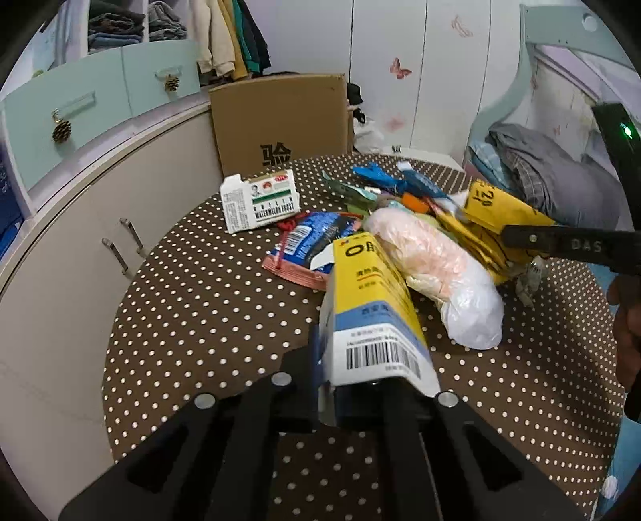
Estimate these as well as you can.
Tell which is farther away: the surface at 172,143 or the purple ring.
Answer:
I can't tell, because I don't see any purple ring.
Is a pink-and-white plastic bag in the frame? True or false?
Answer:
true
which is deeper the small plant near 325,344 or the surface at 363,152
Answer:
There isn't a small plant in this view.
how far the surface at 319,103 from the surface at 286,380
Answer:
764 mm
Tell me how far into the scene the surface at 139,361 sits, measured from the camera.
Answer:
138 mm
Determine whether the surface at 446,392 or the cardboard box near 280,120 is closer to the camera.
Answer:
the surface at 446,392
